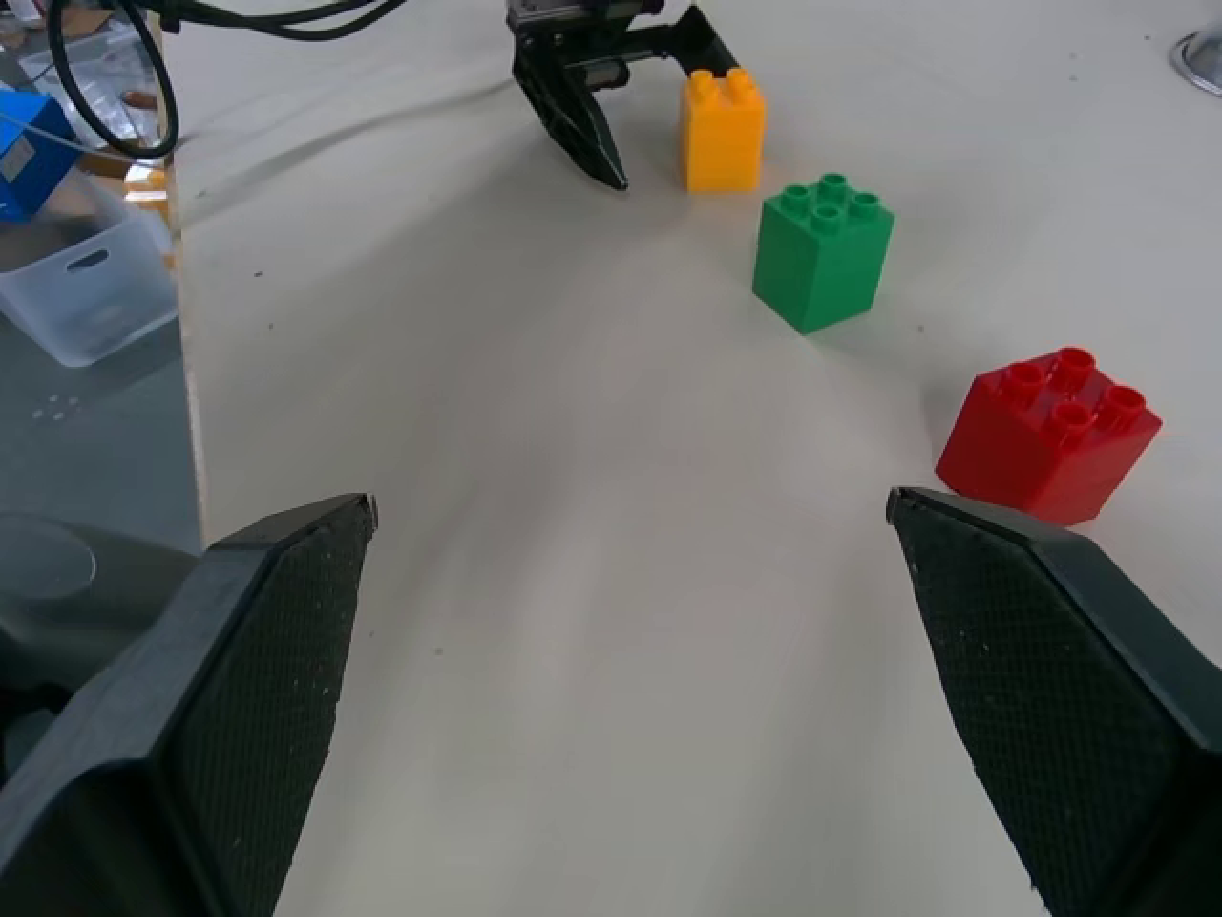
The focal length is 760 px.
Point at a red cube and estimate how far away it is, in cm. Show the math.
Location: (1049, 434)
Endpoints: (972, 386), (1114, 489)
Apparent size = sqrt((1114 - 972)**2 + (489 - 386)**2) = 175 px
Actual size ~ 4.5 cm
Distance = focal length * actual size / apparent size = 760 * 4.5 / 175 = 19.5 cm
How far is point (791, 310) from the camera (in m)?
0.266
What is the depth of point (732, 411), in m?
0.241
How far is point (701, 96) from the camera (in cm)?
31.1
